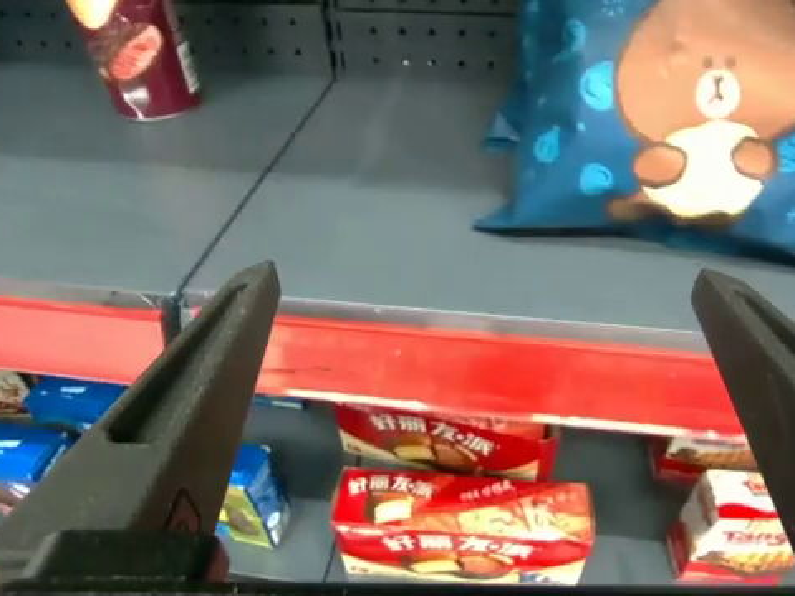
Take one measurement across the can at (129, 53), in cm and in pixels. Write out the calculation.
Physical size: about 6.2 cm
Endpoints: (98, 67), (179, 33)
Size in pixels = sqrt((179 - 98)^2 + (67 - 33)^2) = 88 px
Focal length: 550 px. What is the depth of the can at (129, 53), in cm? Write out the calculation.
Depth = focal length * physical size / size in pixels = 550 * 6.2 / 88 = 38.8 cm
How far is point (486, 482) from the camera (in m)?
0.51
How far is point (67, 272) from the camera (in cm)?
29.1
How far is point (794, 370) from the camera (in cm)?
9.0
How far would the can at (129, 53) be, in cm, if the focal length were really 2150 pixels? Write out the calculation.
Depth = focal length * physical size / size in pixels = 2150 * 6.2 / 88 = 151.5 cm
